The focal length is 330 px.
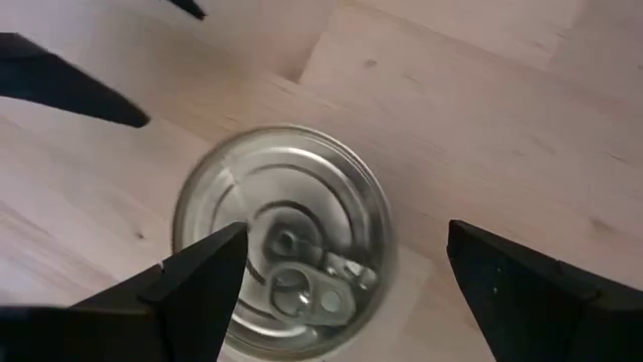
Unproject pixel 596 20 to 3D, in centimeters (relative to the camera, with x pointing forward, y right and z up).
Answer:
(12.9, 11.1, 6.4)

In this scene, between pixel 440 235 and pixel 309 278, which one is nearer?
pixel 309 278

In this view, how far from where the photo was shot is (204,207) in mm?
125

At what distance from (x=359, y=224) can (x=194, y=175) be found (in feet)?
0.214

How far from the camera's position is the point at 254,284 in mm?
124

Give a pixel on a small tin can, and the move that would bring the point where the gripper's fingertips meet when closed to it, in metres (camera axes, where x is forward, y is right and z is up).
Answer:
(283, 239), offset (0.012, -0.023, -0.003)

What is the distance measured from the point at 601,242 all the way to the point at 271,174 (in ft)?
0.434

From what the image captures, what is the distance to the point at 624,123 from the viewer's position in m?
0.126

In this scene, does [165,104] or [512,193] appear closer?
[512,193]

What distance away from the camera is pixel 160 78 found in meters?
0.181

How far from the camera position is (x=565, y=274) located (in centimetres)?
6.8

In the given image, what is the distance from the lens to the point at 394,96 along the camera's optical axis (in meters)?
0.150

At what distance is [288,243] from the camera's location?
12.1 cm

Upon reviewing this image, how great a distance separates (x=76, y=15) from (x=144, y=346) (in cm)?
22.5

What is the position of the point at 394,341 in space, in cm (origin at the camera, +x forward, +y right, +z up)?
(14.8, 3.5, -7.4)

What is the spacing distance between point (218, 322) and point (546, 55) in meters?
0.158

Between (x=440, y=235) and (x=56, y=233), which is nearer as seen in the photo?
(x=440, y=235)

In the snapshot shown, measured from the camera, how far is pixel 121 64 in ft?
0.615
